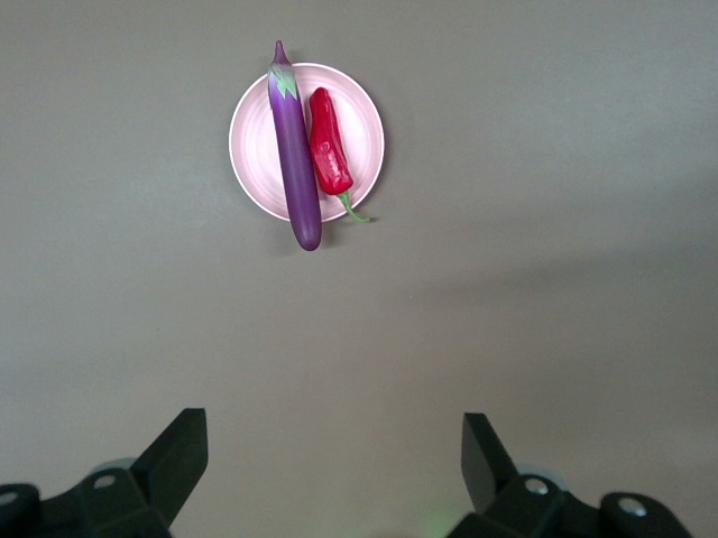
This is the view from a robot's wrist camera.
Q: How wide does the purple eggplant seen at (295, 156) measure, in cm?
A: I'd say 3.6 centimeters.
